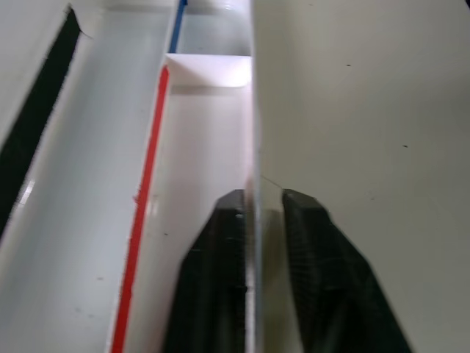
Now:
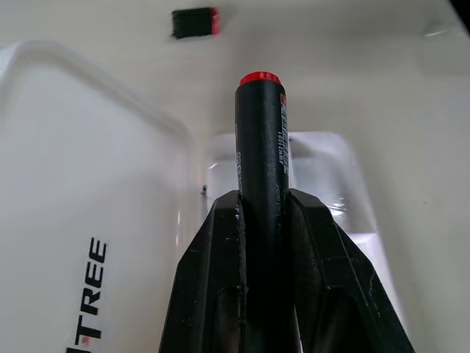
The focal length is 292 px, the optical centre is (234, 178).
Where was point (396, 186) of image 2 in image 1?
[306, 47]
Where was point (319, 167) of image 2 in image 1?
[217, 22]
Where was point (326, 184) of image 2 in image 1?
[221, 37]
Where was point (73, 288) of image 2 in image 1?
out of view
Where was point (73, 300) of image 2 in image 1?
out of view
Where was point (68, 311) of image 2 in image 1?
out of view
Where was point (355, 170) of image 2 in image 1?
[259, 30]
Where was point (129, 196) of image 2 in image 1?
out of view
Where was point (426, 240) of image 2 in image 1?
[329, 95]
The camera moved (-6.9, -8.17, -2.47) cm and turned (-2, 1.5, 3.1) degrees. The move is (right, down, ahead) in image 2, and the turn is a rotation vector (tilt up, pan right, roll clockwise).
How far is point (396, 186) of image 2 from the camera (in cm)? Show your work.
In image 1: (306, 47)
Lens distortion: small
Without the rotation = (306, 47) rotated by (2, -1.5, -3.1) degrees = (292, 32)
Shift in y = 32 - 186 = -154 px
Pixels from centre = 32 - 178 = -146 px
Depth = (focal length * move down - pixels from centre * move ahead) / shift = (292 * (-8.17) - (-146) * (-2.47)) / (-154) = (-2385.64 - 360.62) / (-154) = -2746.26 / (-154) = 17.8 cm
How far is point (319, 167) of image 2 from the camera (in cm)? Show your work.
In image 1: (217, 22)
Lens distortion: small
Without the rotation = (217, 22) rotated by (2, -1.5, -3.1) degrees = (200, 10)
Shift in y = 10 - 167 = -157 px
Pixels from centre = 10 - 178 = -168 px
Depth = (focal length * move down - pixels from centre * move ahead) / shift = (292 * (-8.17) - (-168) * (-2.47)) / (-157) = (-2385.64 - 414.96) / (-157) = -2800.6 / (-157) = 17.8 cm
